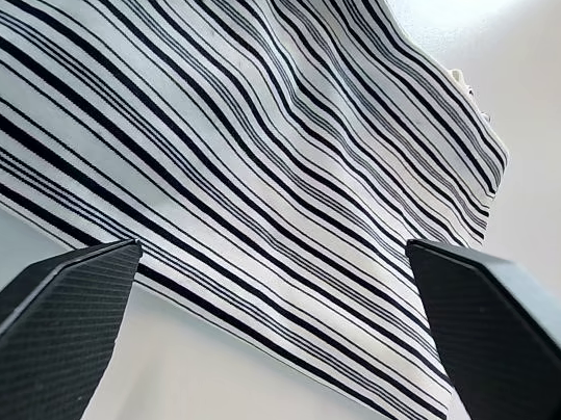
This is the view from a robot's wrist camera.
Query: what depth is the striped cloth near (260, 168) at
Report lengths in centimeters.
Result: 15.2 centimeters from the camera.
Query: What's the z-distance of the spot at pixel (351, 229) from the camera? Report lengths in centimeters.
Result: I'd say 16.9 centimeters.
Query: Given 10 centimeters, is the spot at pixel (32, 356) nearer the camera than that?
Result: yes
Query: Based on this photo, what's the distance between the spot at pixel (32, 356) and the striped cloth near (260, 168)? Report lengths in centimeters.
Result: 11.3 centimeters or so.
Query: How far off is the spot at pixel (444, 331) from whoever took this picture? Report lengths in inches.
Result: 3.1 inches.
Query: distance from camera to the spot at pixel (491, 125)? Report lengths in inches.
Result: It's 9.6 inches away.
